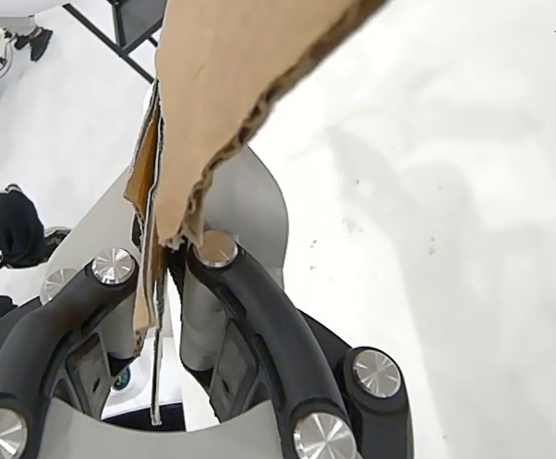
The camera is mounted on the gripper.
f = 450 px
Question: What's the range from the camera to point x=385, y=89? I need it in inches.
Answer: 17.0 inches

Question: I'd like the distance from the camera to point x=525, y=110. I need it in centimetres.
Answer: 36.4 centimetres

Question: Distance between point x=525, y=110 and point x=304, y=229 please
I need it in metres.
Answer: 0.203 metres

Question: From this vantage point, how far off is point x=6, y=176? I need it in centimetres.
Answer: 234.4 centimetres

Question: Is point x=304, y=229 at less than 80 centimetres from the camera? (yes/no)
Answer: yes

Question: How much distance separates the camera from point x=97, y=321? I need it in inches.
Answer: 3.1 inches

